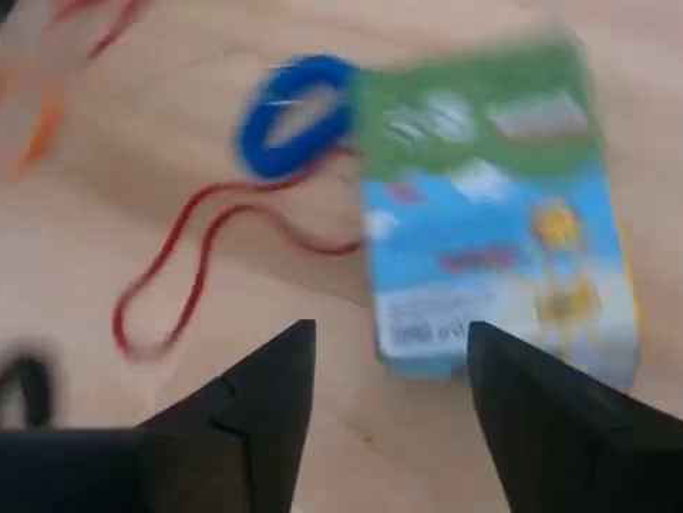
1. From the camera, how far is the green packet located at 495,214?
About 5.3 inches.
2. Is it more than 5 inches from the camera to the point at 300,61?
Yes.
3. What's the extra depth of the point at 160,344 beyond the point at 417,396?
About 1.3 inches.
4. Does the point at 419,455 sit beyond the 11 inches mark from the camera?
No.
